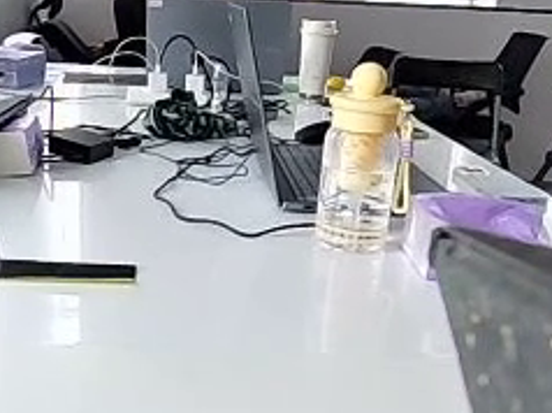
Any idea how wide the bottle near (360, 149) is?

3.0in

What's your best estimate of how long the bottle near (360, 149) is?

7.3in

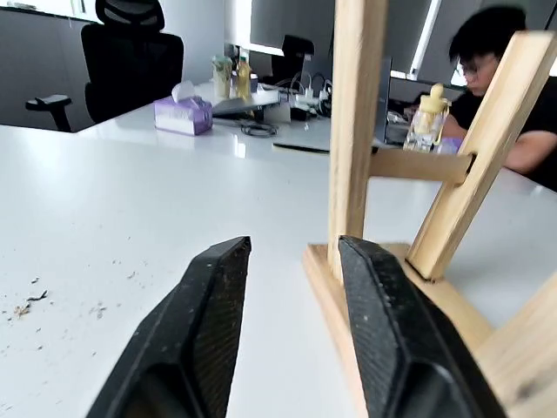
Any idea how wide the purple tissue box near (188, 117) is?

2.9in

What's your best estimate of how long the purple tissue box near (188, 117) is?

5.1in

